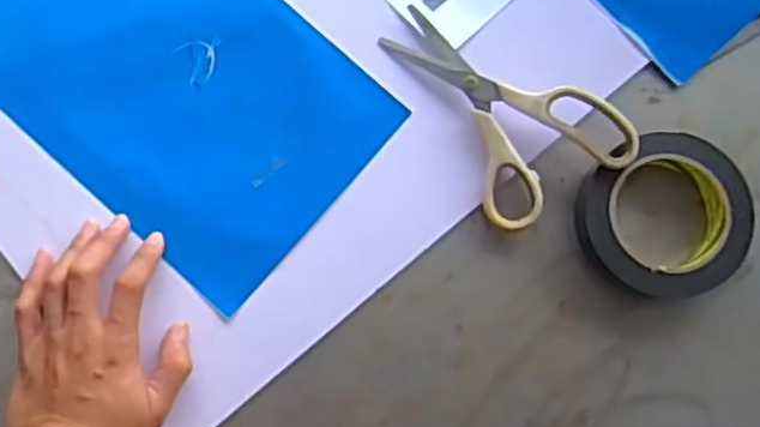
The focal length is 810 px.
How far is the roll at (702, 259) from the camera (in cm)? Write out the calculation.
Opposite edges: (574, 215), (755, 215)
Real size ≈ 12.5 cm
Size in the image = 755 − 574 = 181 px
Distance from the camera = focal length × real size / size in the image = 810 × 12.5 / 181 = 55.9 cm
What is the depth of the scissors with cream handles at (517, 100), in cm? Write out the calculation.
Opposite edges: (409, 3), (539, 214)
Real size ≈ 17.5 cm
Size in the image = √((539 − 409)² + (214 − 3)²) = 248 px
Distance from the camera = focal length × real size / size in the image = 810 × 17.5 / 248 = 57.2 cm
